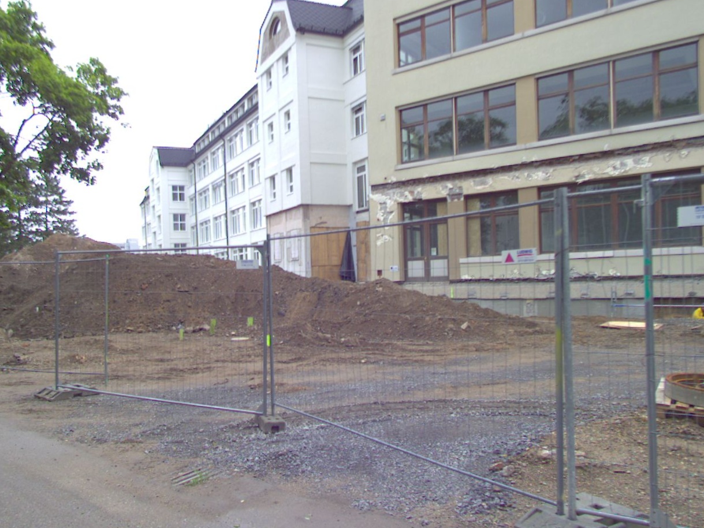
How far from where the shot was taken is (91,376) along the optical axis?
9397mm

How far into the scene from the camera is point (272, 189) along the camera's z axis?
141ft

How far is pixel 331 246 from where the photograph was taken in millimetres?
39278

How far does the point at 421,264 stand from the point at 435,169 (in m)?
4.03

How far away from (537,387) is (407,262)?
1840cm

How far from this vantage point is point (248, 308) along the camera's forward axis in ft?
56.9

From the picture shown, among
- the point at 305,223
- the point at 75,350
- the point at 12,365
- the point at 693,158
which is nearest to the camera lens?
the point at 12,365

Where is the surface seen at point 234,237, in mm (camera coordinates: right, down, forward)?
(-12693, -2750, 61476)

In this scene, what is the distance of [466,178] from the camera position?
2502 centimetres

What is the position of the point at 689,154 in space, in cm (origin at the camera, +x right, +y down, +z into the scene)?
(1103, -348, 2085)

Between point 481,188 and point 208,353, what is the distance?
15.7 meters

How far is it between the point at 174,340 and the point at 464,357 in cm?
733

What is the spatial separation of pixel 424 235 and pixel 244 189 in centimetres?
3087

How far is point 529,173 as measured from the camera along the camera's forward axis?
23.6 m

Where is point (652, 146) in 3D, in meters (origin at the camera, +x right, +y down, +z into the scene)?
(10.23, -3.91, 21.59)

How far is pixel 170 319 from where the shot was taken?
16.2 meters

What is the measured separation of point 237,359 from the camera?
421 inches

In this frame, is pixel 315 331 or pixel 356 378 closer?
pixel 356 378

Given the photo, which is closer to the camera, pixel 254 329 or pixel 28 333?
pixel 254 329

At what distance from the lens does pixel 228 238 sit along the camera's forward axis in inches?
2479

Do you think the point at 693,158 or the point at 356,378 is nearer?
the point at 356,378

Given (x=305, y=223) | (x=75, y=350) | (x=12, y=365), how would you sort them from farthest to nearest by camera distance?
1. (x=305, y=223)
2. (x=75, y=350)
3. (x=12, y=365)

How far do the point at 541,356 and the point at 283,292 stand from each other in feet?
27.9
